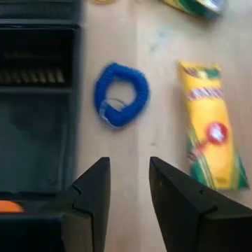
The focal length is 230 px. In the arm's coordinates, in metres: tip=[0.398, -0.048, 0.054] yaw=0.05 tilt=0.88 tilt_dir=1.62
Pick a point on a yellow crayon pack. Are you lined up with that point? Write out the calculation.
Yellow crayon pack: pixel (210, 132)
Going straight down, the gripper lands at: (122, 191)
Offset right in the picture ≈ 0.057 m
Offset up in the picture ≈ 0.031 m
Picture right, in the arm's axes = (cos(yaw), sin(yaw)) = (cos(0.05), sin(0.05)) = (0.999, 0.050)
Picture up, in the arm's axes = (-sin(yaw), cos(yaw)) = (-0.050, 0.999)
Move = offset right × picture right + offset up × picture up = 0.057 × (0.999, 0.050) + 0.031 × (-0.050, 0.999) = (0.055, 0.034) m
New position = tip + move = (0.398, -0.048) + (0.055, 0.034) = (0.453, -0.014) m
Length of the move = √(0.055² + 0.034²) = 0.065 m
Lined up (within 0.02 m)? 0.065 ≥ 0.02, so no
